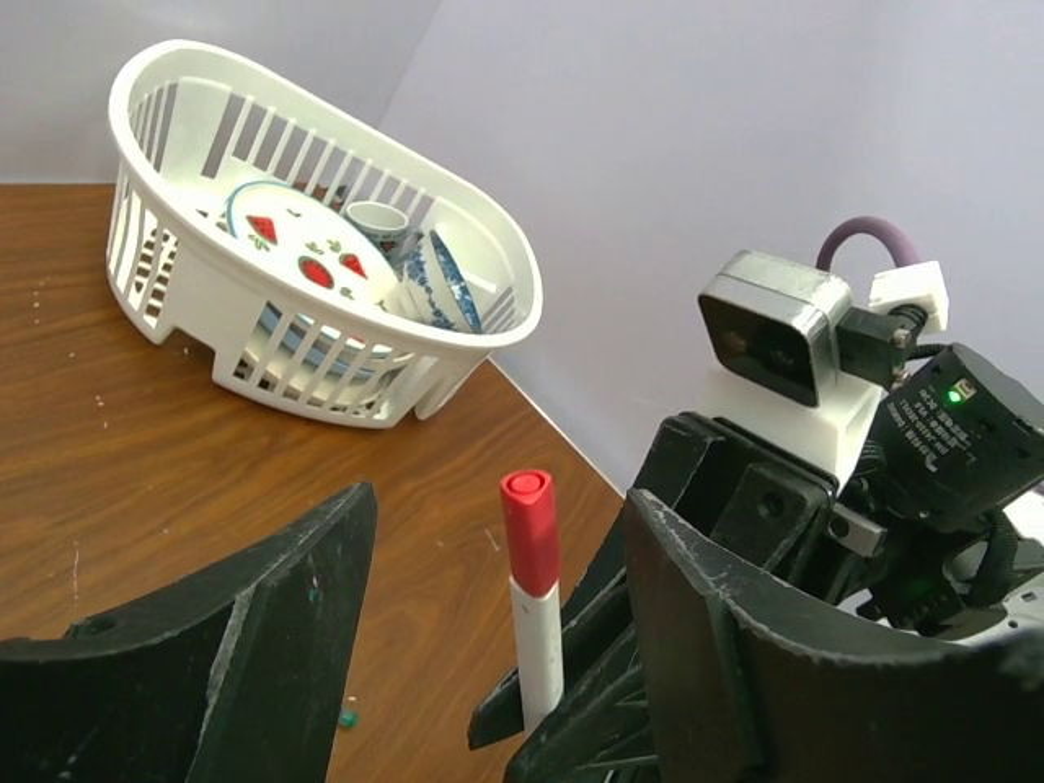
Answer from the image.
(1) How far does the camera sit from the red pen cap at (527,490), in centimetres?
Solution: Around 14.6 centimetres.
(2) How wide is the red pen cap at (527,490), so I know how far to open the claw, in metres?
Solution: Around 0.012 metres across.
